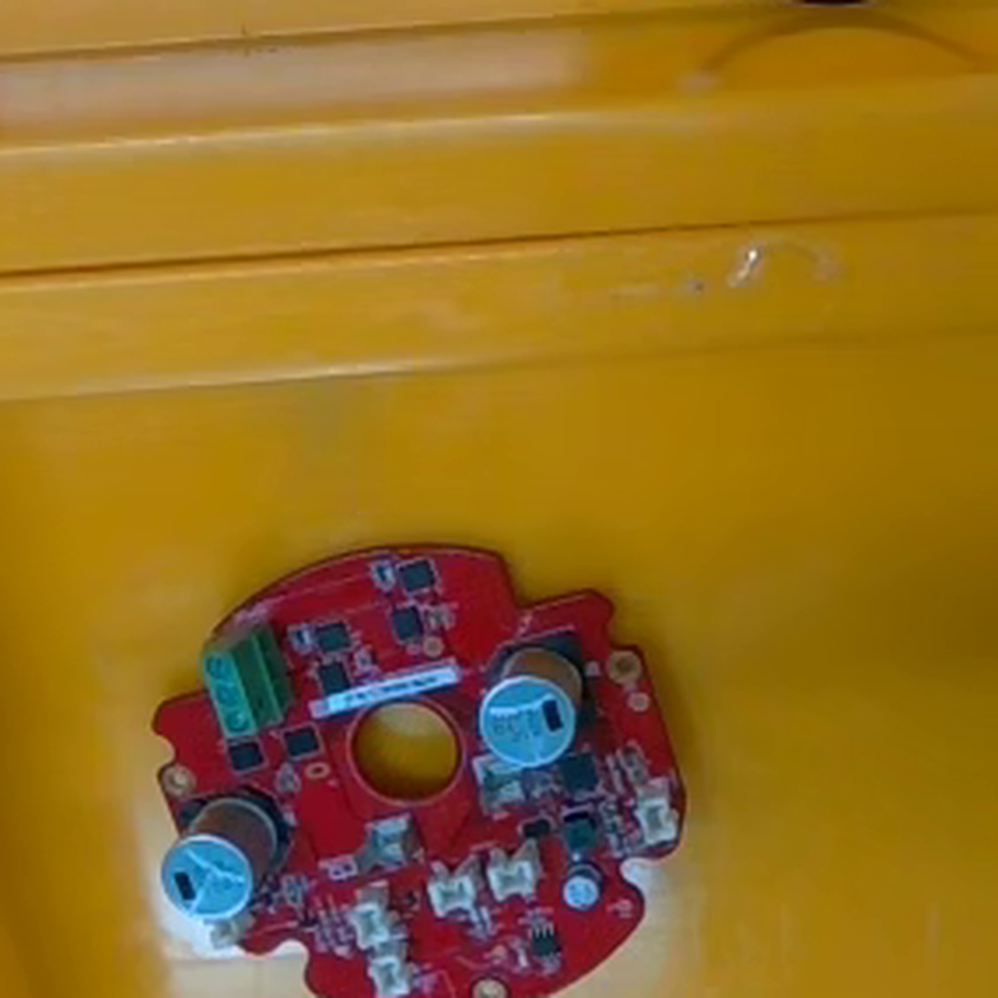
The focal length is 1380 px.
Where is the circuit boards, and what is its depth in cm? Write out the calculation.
Position in the image: (411, 793)
Edges: (167, 799), (674, 768)
Apparent size = sqrt((674 - 167)**2 + (799 - 768)**2) = 508 px
Physical size ~ 9.3 cm
Depth = focal length * physical size / apparent size = 1380 * 9.3 / 508 = 25.3 cm
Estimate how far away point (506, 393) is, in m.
0.230
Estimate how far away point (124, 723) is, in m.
0.251
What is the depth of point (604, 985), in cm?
27.2
